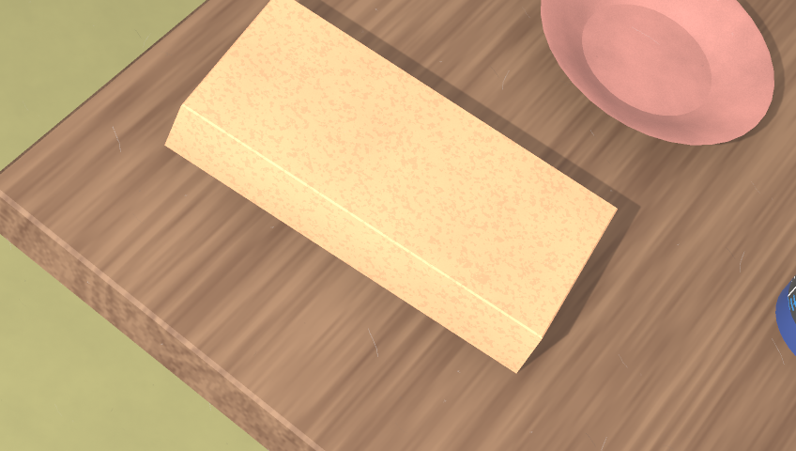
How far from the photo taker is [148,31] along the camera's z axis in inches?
88.98

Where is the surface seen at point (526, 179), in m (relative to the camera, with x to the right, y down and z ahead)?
(0.068, -0.024, 1.106)

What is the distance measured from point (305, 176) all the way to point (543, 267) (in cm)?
13.3

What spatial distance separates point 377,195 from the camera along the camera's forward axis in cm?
106.4

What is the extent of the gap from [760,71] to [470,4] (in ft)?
0.593

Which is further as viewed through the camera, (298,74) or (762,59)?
(762,59)

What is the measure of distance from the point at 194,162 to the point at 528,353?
19.9 cm

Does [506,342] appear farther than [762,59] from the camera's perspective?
No

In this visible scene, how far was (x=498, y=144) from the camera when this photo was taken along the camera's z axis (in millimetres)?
1114

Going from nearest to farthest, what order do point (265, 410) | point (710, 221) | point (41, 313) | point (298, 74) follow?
point (265, 410) < point (298, 74) < point (710, 221) < point (41, 313)

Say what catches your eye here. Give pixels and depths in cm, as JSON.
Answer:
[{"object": "box", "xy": [392, 179], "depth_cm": 107.4}]

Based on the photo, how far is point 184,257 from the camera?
104.6cm

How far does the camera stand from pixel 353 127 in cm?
108.6

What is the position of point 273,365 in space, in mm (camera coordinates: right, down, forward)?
(-61, 69, 1027)

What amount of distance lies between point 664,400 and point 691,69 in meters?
0.240

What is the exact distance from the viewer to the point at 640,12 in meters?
1.260

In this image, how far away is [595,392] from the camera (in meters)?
1.086

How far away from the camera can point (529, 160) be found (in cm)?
111.5
